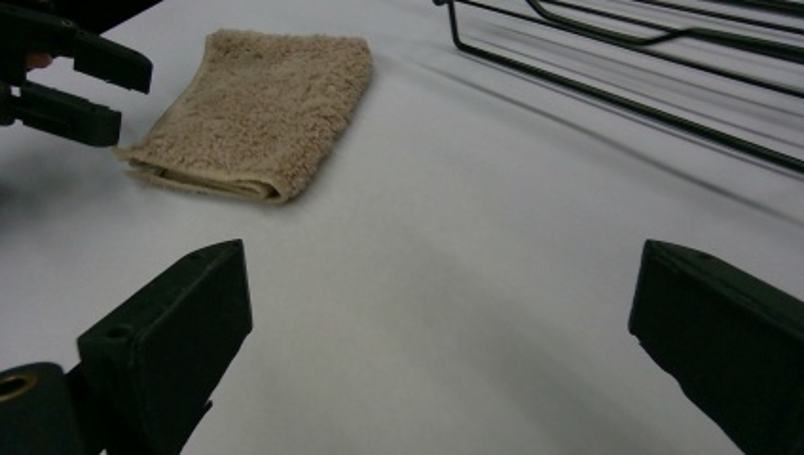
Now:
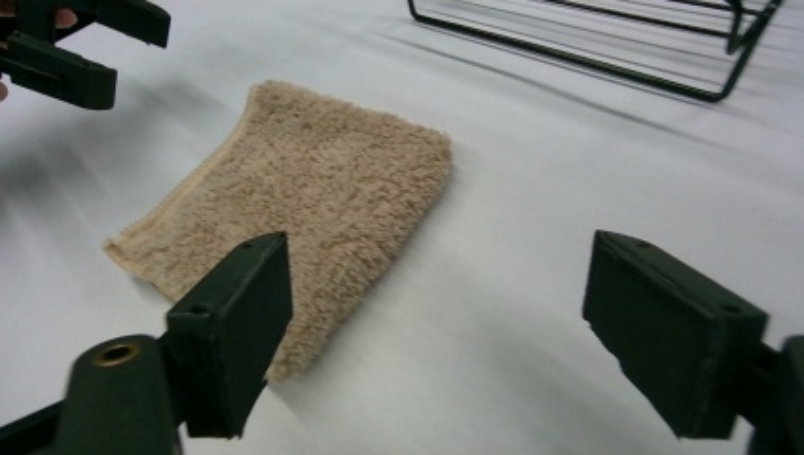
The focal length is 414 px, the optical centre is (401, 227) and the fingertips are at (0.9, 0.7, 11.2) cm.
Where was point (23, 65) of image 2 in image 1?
[36, 113]
